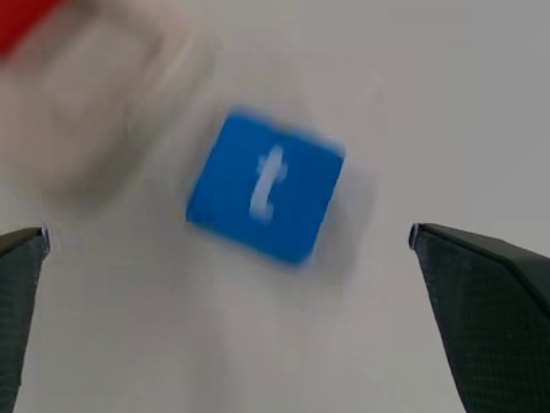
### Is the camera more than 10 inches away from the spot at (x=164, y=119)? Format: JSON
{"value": false}

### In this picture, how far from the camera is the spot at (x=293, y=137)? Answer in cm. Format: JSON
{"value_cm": 15.3}

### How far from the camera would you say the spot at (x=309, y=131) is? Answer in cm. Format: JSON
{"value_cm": 17.5}

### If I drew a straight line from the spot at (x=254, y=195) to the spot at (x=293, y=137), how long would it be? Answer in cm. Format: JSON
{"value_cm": 2.0}

